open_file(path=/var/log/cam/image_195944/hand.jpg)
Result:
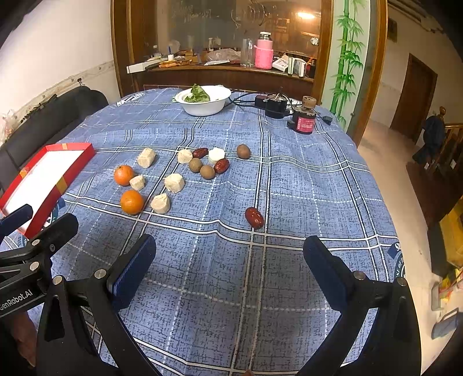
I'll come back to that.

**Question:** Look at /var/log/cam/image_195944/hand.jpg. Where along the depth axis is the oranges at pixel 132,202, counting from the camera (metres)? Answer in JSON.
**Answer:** {"answer_m": 0.204}

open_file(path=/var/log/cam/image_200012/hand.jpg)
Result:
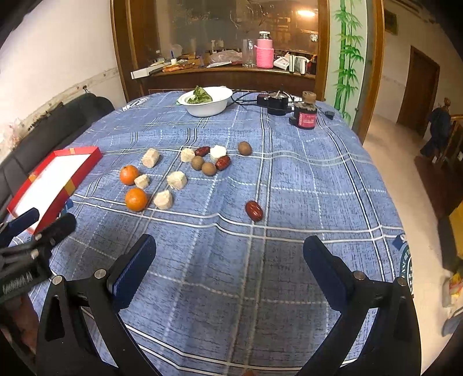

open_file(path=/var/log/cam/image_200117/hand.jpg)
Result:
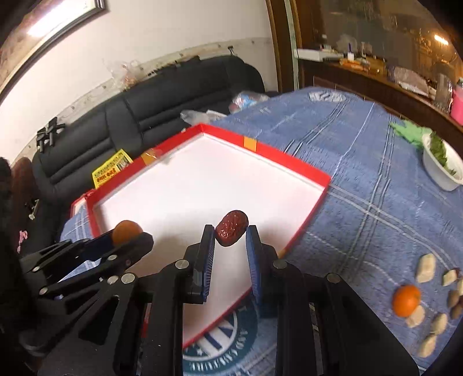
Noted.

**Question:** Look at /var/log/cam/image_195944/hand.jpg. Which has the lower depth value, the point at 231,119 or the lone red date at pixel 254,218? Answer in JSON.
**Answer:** {"answer": "lone red date at pixel 254,218"}

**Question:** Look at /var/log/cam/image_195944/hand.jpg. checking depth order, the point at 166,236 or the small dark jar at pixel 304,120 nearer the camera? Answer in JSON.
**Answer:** {"answer": "point at 166,236"}

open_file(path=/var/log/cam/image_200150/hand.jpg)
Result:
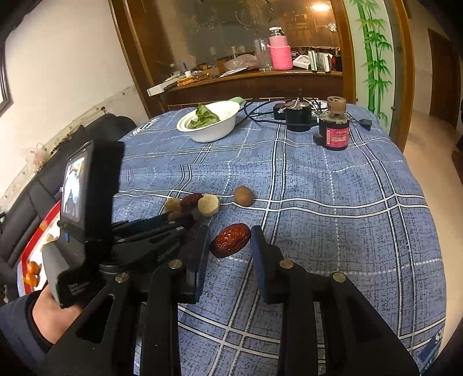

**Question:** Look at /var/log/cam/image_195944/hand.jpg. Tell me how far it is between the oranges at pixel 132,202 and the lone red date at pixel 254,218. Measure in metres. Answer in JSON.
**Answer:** {"answer_m": 0.155}

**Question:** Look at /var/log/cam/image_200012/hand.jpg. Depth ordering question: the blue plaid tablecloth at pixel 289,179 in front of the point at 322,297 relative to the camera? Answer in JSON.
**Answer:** {"answer": false}

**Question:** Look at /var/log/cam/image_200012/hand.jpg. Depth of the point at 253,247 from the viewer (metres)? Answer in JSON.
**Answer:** {"answer_m": 0.186}

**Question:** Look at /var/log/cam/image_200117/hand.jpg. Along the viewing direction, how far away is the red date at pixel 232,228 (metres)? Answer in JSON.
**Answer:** {"answer_m": 0.121}

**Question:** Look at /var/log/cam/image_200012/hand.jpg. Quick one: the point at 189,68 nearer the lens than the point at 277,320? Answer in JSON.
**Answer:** {"answer": false}

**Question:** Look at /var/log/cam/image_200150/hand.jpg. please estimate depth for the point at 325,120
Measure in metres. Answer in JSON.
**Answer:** {"answer_m": 0.248}

